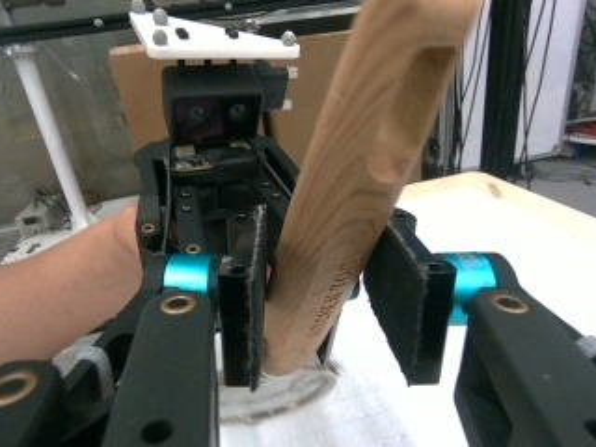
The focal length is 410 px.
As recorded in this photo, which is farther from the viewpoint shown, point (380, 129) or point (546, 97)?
point (546, 97)

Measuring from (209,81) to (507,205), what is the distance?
526 mm

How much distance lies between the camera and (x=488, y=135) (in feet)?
4.619

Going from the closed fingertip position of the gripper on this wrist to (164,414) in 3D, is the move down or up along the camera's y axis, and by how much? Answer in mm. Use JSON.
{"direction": "down", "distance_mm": 16}

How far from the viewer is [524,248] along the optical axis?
47.8 centimetres

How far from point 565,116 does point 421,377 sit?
9.036 feet

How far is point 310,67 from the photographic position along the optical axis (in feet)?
5.823

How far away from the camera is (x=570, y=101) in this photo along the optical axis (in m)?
2.629

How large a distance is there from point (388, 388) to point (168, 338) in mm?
292

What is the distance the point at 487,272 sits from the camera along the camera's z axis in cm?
7.9

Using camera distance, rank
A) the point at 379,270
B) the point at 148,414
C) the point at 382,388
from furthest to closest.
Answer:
the point at 382,388, the point at 379,270, the point at 148,414

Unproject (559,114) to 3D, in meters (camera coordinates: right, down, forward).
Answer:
(1.444, -0.604, 2.309)

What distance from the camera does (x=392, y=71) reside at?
79 mm

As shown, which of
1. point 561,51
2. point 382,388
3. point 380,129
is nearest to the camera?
point 380,129

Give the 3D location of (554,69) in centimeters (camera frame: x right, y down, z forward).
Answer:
(134.1, -80.7, 218.8)

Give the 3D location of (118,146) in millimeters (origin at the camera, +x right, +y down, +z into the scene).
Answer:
(-1017, -437, 2228)

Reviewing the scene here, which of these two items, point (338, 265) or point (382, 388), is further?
point (382, 388)

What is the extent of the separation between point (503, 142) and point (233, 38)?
1.408 metres

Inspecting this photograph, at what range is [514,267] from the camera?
0.446 m

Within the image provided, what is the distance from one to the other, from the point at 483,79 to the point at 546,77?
3.540ft

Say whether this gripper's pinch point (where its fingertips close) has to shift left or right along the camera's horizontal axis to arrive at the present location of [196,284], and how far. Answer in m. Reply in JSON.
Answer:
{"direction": "left", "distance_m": 0.023}

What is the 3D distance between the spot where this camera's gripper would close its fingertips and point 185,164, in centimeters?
9.9

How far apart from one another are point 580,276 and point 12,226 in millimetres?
2630

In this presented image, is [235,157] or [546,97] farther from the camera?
[546,97]

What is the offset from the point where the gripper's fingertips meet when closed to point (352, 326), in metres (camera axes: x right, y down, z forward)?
(0.049, 0.091, 0.273)

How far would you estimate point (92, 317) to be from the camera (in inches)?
11.28

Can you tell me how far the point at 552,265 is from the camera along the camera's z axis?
0.442m
